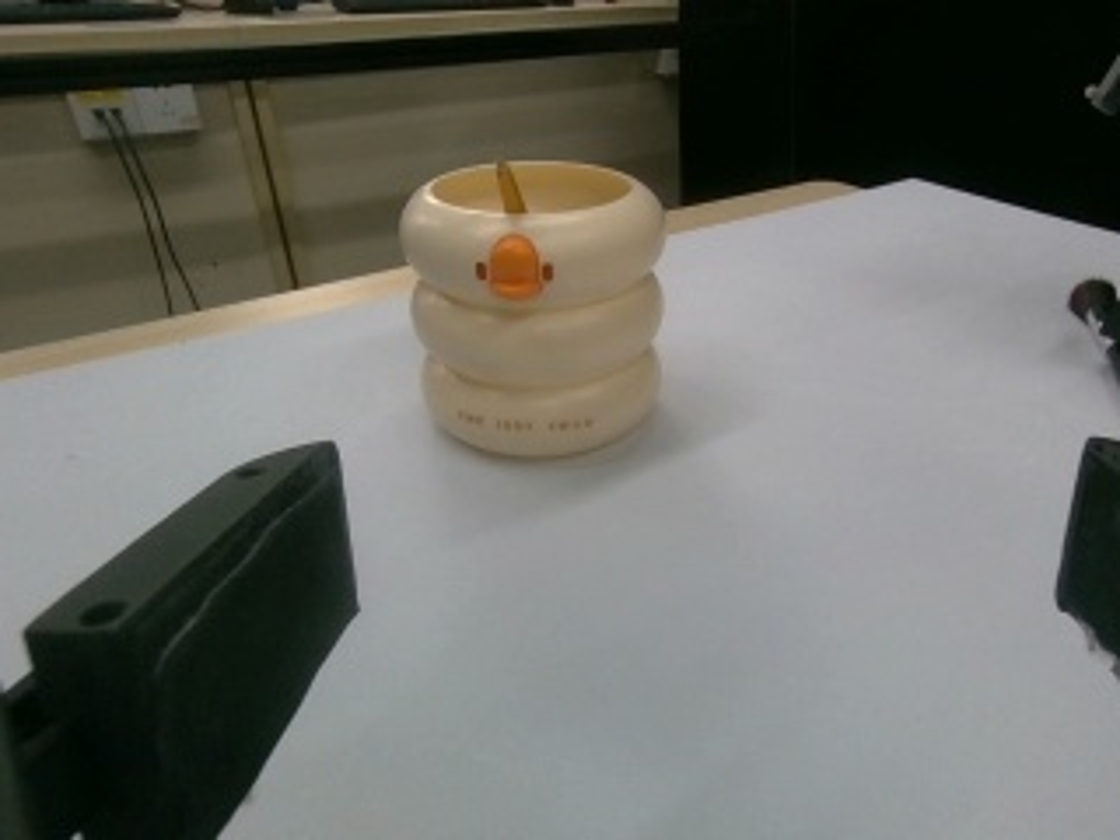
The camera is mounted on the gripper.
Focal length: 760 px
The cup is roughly 0.096 m across.
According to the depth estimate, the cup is 0.272 m from the camera.
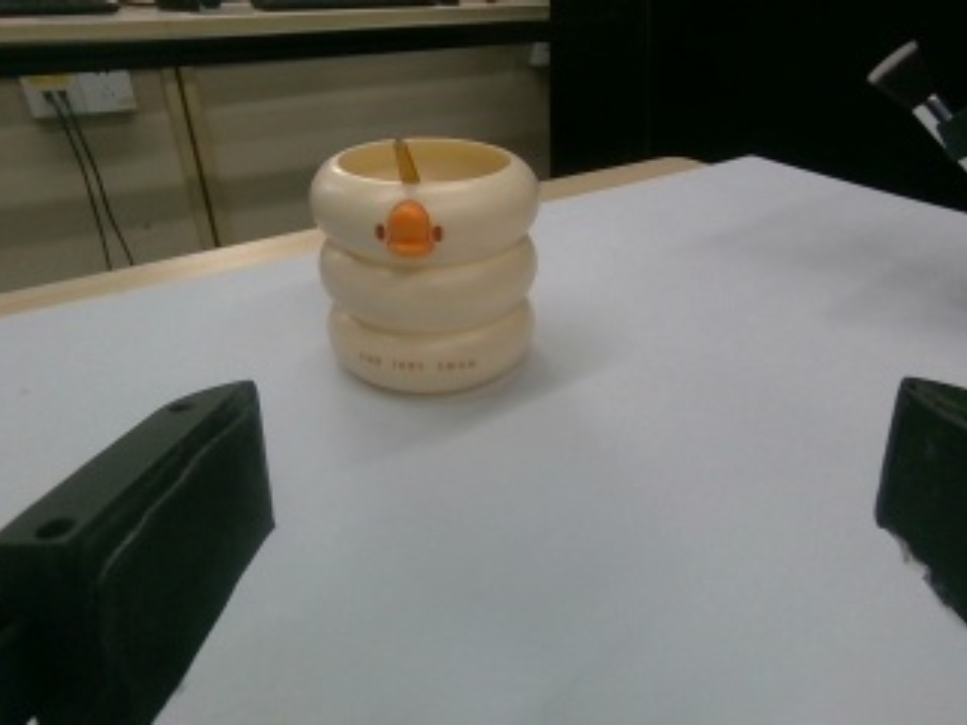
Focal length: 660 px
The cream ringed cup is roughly 0.096 m across.
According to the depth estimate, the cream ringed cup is 0.272 m from the camera.
